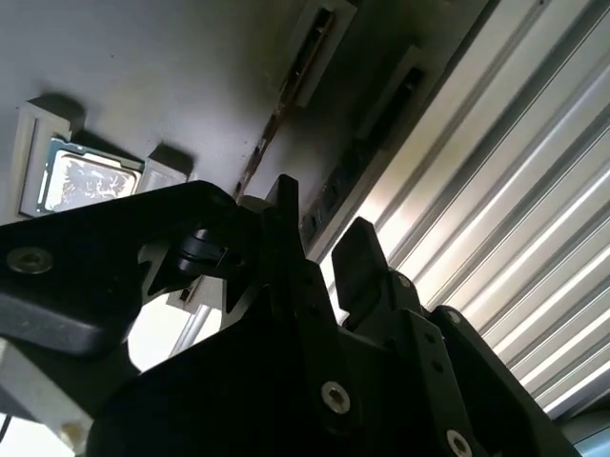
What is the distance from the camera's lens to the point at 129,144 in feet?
0.520

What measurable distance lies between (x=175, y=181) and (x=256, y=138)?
0.039m

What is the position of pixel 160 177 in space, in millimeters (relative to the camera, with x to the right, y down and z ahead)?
(-60, -21, 157)

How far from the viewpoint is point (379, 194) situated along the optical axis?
0.601ft

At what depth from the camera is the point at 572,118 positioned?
168 millimetres

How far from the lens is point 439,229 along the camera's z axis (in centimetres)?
19.5

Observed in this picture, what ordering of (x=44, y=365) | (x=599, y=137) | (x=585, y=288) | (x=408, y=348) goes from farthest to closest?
(x=585, y=288) > (x=599, y=137) > (x=408, y=348) > (x=44, y=365)

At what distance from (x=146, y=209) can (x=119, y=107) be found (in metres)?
0.082

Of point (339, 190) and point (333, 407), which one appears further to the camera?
point (339, 190)

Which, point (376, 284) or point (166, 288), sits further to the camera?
point (376, 284)

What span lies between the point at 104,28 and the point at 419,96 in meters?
0.117

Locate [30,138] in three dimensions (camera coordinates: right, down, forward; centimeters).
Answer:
(-10.7, -3.5, 14.6)

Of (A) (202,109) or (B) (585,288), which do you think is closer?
(A) (202,109)

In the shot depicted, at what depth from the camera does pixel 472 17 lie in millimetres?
144

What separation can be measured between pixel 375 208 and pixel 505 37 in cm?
8.9

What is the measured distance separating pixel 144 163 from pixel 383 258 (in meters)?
0.110

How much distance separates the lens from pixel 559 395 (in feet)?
0.876

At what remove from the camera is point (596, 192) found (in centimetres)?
18.7

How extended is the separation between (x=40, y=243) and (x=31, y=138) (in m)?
0.103

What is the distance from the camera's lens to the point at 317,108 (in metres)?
0.155

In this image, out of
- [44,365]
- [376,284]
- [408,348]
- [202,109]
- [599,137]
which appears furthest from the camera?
[599,137]

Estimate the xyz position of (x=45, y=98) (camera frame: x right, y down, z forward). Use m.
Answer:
(-0.102, -0.051, 0.146)

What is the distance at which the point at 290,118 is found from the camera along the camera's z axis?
15.5 centimetres
